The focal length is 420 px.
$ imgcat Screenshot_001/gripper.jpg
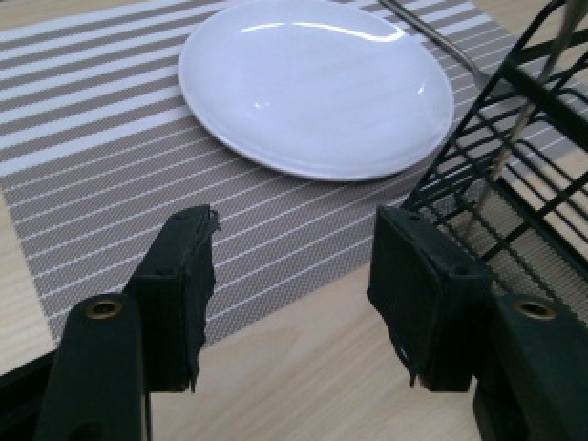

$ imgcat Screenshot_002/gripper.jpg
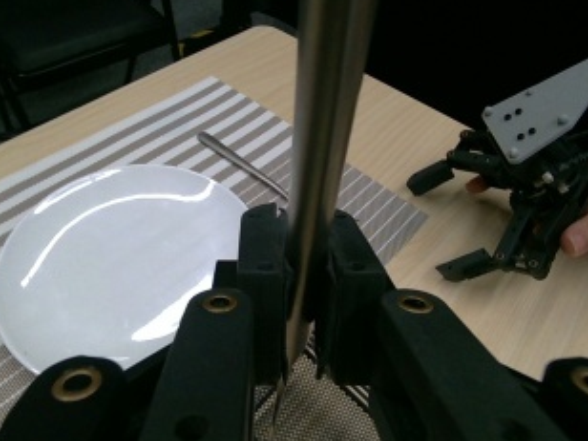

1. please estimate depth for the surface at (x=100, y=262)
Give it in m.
0.31 m
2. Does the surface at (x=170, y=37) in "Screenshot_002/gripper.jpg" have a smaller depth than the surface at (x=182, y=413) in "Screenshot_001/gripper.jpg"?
no
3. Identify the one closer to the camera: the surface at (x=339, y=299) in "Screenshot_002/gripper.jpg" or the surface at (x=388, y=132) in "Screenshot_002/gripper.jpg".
the surface at (x=339, y=299) in "Screenshot_002/gripper.jpg"
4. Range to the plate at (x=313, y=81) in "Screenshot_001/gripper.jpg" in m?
0.32 m
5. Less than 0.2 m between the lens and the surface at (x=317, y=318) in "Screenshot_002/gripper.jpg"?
yes
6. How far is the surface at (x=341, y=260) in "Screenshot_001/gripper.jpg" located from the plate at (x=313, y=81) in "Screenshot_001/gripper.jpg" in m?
0.15 m
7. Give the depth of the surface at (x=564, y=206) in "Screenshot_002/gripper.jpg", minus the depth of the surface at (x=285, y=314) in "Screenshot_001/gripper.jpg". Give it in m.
0.08 m
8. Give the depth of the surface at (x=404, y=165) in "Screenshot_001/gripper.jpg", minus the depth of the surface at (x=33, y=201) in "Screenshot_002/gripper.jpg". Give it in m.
-0.08 m
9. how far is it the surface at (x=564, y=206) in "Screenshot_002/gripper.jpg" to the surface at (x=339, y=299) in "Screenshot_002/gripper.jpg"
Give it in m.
0.29 m
